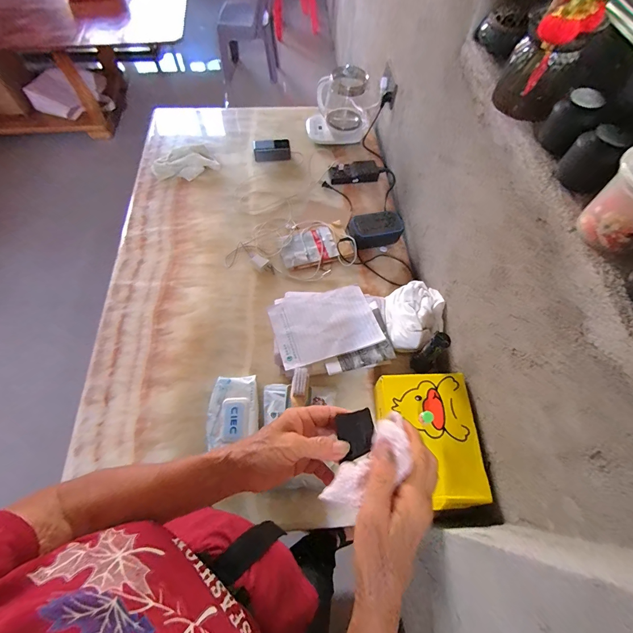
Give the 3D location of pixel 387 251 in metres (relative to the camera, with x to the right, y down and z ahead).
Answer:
(0.218, -0.199, 1.007)

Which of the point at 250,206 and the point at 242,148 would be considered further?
the point at 242,148

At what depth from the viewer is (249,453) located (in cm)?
31.3

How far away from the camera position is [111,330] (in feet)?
2.816

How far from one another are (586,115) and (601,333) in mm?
311

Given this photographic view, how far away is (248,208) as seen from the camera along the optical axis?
1076 mm

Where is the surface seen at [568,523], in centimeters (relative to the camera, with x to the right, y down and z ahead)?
(36.2, 29.7, 47.3)

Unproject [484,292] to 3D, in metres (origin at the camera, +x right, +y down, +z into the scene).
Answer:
(0.333, -0.048, 0.650)

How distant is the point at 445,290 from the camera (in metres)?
0.825

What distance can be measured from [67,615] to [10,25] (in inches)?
92.33

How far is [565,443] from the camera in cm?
46.9

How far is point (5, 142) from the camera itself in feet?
5.864

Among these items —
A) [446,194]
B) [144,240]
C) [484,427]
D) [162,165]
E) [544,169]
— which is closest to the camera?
[544,169]

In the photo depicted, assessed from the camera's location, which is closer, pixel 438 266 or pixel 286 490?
pixel 286 490

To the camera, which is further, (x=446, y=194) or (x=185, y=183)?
(x=185, y=183)

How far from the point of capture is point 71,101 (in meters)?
1.816

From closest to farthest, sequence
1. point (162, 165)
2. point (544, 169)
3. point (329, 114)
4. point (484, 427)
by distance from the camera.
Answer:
point (544, 169) → point (484, 427) → point (162, 165) → point (329, 114)

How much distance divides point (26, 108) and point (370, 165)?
6.544 feet

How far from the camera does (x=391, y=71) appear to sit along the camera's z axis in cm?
113.7

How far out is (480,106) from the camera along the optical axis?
62.9 centimetres

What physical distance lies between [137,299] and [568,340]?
96.5cm

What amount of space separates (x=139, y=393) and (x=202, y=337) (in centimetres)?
19.3

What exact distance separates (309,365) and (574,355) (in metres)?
0.511
